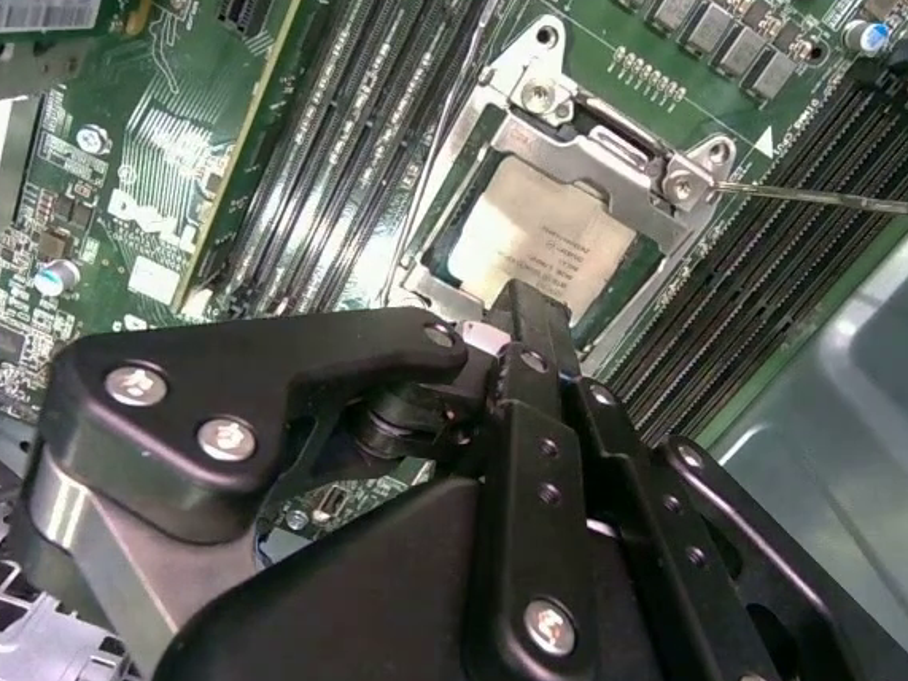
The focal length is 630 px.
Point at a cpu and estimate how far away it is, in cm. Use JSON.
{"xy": [527, 239], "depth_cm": 17.9}
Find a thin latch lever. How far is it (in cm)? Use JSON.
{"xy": [842, 198], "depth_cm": 13.6}
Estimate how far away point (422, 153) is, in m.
0.17
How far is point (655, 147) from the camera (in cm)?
16.9
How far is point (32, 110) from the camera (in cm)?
16.6
